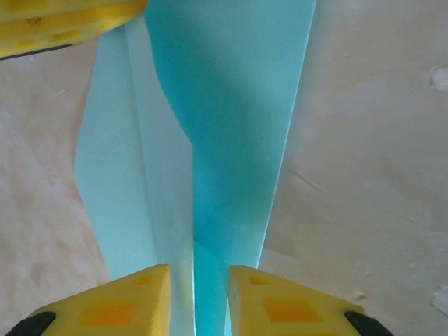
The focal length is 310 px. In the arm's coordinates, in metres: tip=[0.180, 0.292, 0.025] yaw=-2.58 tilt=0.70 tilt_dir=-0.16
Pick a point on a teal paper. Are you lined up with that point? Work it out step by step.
Teal paper: at (228, 33)
Where the gripper would land if lowered vertically: (226, 265)
Gap right in the image ~ 0.003 m
Gap up in the image ~ 0.080 m
Image right, in the arm's axes = (cos(yaw), sin(yaw)) = (cos(-2.58), sin(-2.58)) = (-0.846, -0.533)
Image up, in the arm's axes = (-sin(yaw), cos(yaw)) = (0.533, -0.846)
Move = gap right * image right + gap up * image up = 0.003 * (-0.846, -0.533) + 0.080 * (0.533, -0.846) = (0.040, -0.069) m
Goal = tip + move = (0.180, 0.292) + (0.040, -0.069) = (0.220, 0.223) m
Distance to move = sqrt(0.040**2 + (-0.069)**2) = 0.080 m
Lined up (within 0.02 m)? 0.080 >= 0.02, so no
